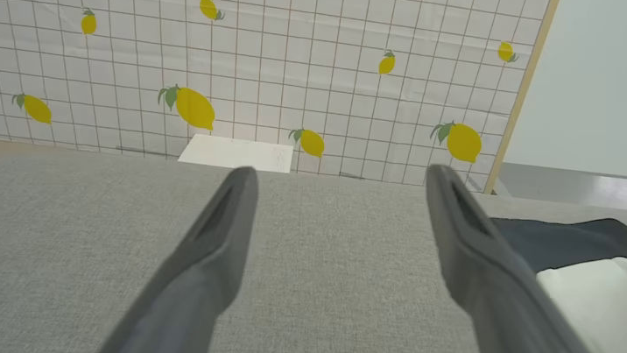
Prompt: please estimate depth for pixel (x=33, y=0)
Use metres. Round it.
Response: 0.79 metres.

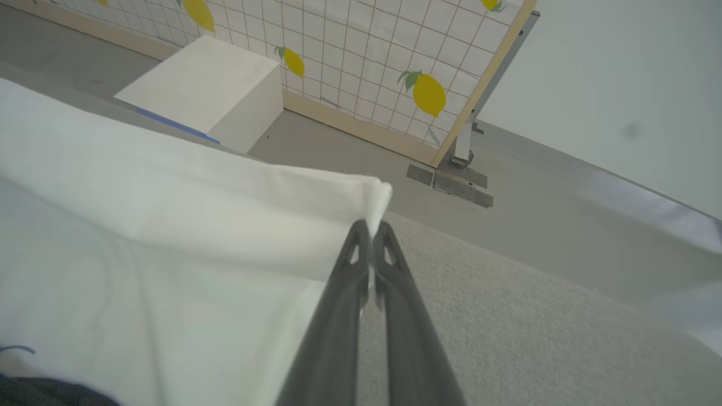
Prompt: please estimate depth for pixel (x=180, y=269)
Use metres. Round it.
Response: 0.19 metres.

